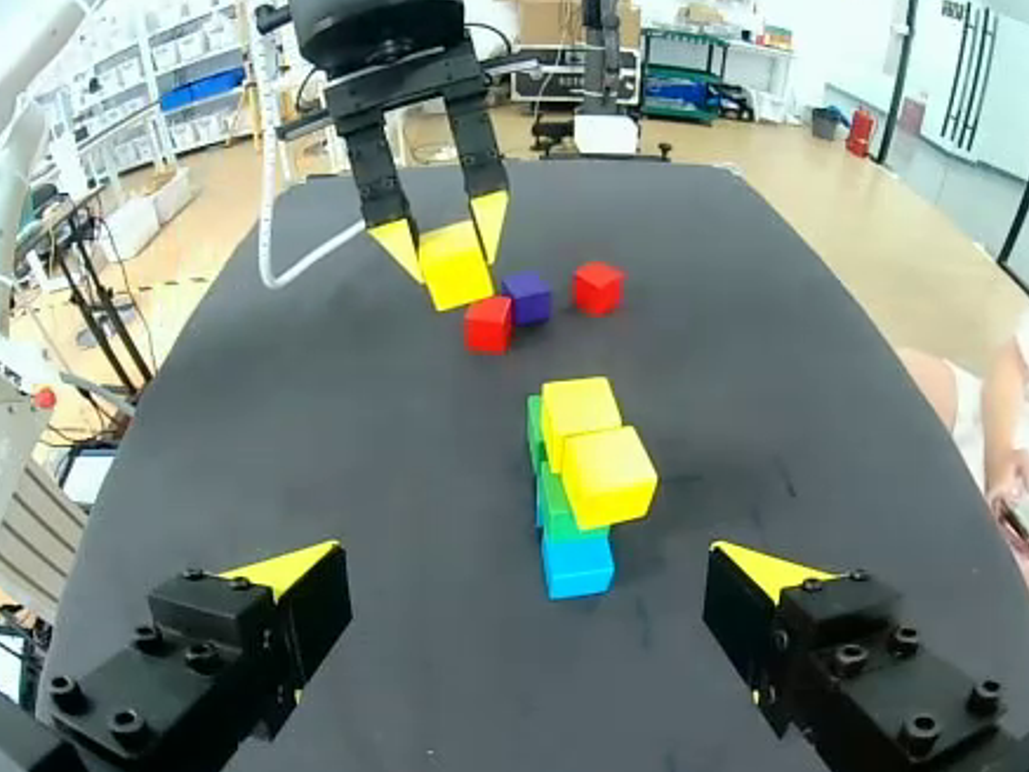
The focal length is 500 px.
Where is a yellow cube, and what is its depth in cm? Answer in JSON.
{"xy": [453, 264], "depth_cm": 23.8}
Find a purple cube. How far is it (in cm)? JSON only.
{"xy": [526, 288], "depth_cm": 38.6}
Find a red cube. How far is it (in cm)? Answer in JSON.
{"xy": [594, 281], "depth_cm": 39.5}
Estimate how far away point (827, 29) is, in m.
3.272
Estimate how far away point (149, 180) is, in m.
2.443
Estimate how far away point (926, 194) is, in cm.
293.1
